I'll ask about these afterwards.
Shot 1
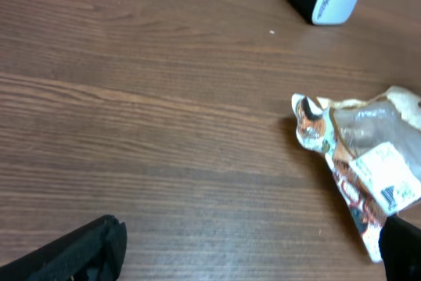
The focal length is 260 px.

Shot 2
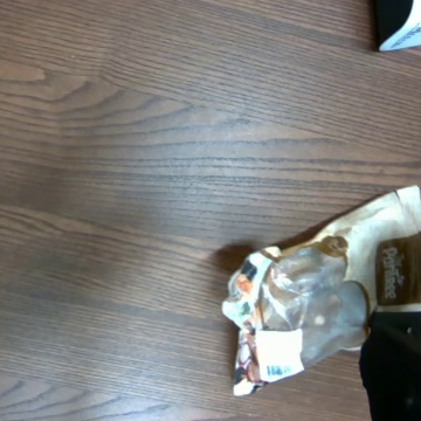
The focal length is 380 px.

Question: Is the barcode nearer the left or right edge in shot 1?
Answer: right

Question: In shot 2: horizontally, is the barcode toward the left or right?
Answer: right

